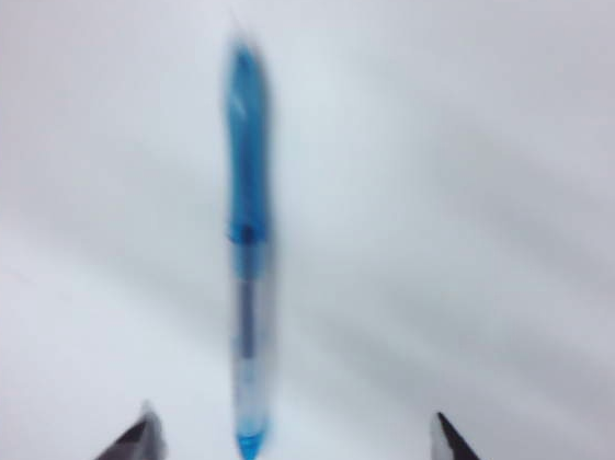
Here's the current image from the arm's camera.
* **pre-approach end effector alignment for the pen at (246, 93):** 1.9 centimetres left / 4.1 centimetres up
* **end effector advance needed to reach the pen at (246, 93):** 7.6 centimetres
